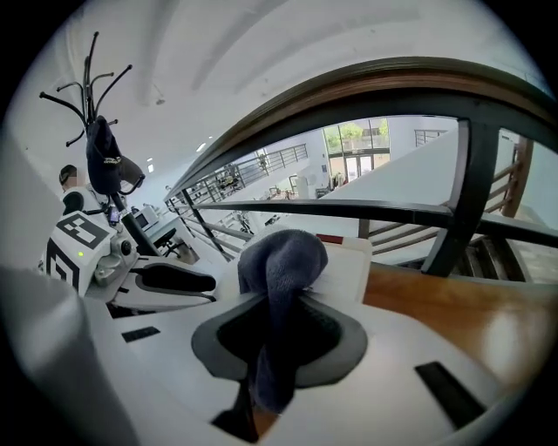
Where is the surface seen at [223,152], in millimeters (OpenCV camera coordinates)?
(-146, -187, 297)

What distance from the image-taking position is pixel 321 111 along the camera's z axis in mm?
142

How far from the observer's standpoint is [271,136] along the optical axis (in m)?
0.21

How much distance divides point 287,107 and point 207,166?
364mm

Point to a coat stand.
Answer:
(89, 103)

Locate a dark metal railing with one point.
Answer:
[475, 165]

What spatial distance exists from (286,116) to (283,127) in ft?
0.07

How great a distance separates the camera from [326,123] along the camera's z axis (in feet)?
0.51

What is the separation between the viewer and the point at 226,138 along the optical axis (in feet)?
0.85

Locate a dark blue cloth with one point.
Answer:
(276,271)

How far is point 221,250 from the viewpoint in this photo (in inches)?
49.42

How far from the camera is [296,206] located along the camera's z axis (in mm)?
345

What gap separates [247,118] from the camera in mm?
199

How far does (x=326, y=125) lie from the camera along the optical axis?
0.16m

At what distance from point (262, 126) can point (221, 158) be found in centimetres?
19.1

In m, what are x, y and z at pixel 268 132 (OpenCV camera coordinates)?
(-0.021, -0.164, 0.205)
